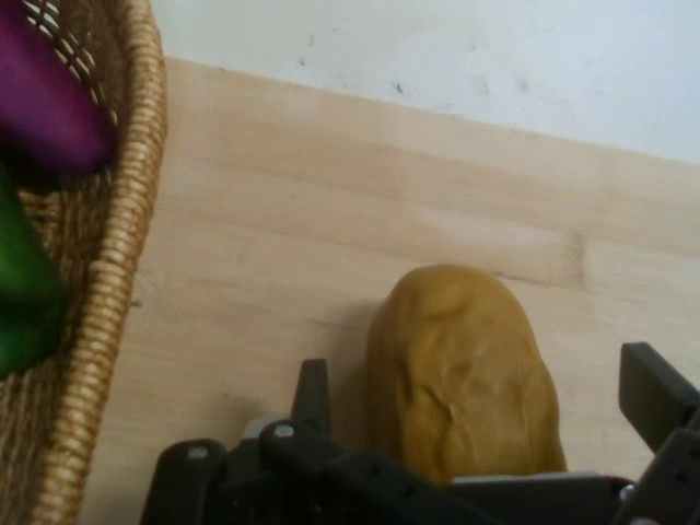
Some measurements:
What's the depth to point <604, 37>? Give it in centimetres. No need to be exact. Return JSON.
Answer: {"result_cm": 33}
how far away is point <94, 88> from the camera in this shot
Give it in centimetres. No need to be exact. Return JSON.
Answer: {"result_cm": 24}
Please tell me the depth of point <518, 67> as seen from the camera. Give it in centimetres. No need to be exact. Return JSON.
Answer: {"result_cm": 32}
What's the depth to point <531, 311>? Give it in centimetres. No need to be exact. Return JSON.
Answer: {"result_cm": 26}
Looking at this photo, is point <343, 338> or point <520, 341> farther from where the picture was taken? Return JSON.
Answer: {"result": "point <343, 338>"}
